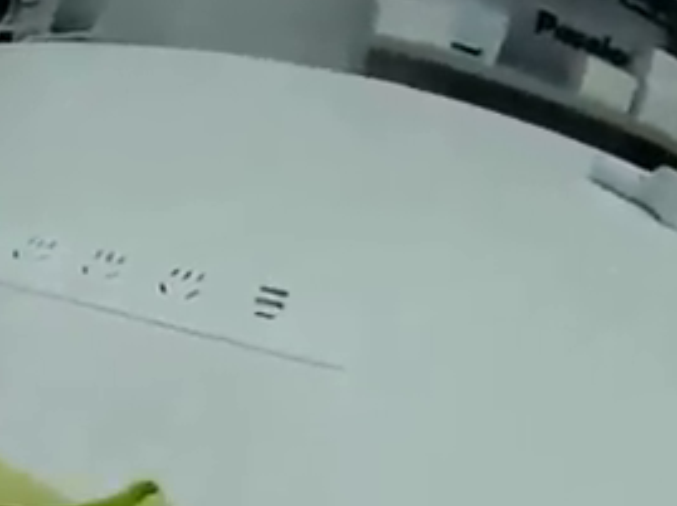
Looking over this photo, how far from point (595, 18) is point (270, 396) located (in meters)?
2.55

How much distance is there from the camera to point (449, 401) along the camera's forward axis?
0.687 feet

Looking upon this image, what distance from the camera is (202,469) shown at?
15.6cm

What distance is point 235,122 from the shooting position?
0.46 metres

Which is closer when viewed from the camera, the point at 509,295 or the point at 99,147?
the point at 509,295

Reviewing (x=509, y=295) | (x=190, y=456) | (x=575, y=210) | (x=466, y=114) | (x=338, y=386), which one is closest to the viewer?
(x=190, y=456)

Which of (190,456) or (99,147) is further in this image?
(99,147)

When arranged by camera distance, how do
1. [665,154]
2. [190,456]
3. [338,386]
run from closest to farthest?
[190,456]
[338,386]
[665,154]

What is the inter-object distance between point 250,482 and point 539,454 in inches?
4.63

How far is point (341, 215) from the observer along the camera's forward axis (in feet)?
1.10

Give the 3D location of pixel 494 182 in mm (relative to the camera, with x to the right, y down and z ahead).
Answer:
(142, -66, 466)

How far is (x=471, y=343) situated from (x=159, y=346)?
0.14m

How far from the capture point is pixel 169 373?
7.46 inches

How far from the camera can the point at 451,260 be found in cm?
31.6

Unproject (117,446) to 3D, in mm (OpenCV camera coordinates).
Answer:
(-72, 63, 155)

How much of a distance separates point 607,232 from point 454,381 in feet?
0.98

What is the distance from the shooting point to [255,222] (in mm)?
305

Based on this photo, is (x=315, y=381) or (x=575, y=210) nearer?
(x=315, y=381)

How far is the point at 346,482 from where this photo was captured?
0.17 meters

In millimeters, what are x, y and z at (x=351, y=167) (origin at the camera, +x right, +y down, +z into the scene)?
(11, -67, 415)

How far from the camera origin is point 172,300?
0.23 metres

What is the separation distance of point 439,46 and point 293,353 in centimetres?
174.6

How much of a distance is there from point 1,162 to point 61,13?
6.284 feet
